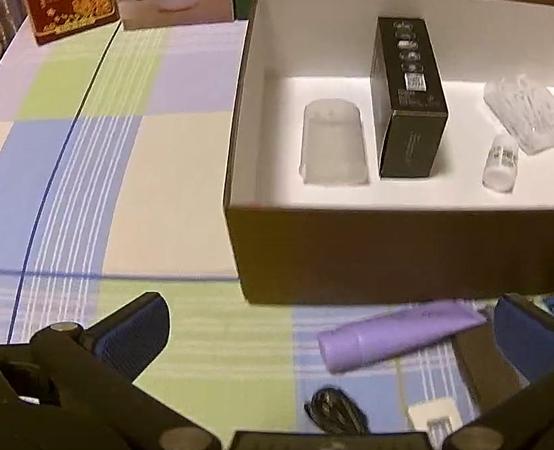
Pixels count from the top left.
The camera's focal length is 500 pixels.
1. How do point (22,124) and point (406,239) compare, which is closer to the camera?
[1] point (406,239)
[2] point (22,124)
1
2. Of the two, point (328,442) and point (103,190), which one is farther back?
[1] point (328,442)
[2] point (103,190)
2
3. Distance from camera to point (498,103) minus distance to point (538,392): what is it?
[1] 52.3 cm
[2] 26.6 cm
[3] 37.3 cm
3
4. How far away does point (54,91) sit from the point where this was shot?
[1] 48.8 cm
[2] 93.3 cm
1
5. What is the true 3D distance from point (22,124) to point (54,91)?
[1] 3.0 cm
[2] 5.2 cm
2
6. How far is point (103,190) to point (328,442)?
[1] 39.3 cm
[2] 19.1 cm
1
